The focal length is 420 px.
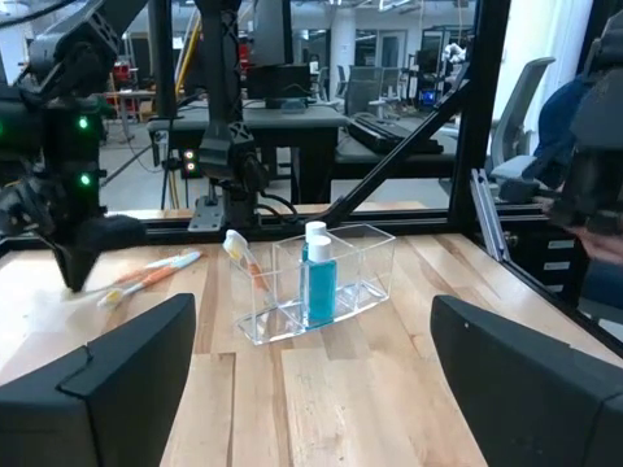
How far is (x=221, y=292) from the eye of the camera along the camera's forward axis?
507 mm

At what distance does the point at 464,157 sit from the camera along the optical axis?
0.661 meters

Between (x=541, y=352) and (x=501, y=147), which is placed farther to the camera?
(x=501, y=147)

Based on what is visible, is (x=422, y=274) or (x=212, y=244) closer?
(x=422, y=274)

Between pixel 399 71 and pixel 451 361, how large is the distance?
13.527 feet

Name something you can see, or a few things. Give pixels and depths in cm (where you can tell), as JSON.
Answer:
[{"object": "see-through box", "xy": [357, 270]}, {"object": "blue bottle", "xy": [317, 275], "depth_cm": 41.4}]

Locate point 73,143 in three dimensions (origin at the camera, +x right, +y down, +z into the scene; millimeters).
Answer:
(-243, -92, 407)

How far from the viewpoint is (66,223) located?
417 mm

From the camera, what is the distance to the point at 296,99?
1157 millimetres

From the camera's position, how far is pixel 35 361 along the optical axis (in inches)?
14.76

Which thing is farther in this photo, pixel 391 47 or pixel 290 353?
pixel 391 47

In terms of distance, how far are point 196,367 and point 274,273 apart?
205mm

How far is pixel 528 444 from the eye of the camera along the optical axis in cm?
7.5

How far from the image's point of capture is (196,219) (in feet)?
2.230

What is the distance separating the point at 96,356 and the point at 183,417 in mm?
291

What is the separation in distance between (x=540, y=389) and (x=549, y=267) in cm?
75.7

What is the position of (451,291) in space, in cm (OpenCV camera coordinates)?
(16.8, 7.0, 52.7)

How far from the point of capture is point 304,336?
0.429m
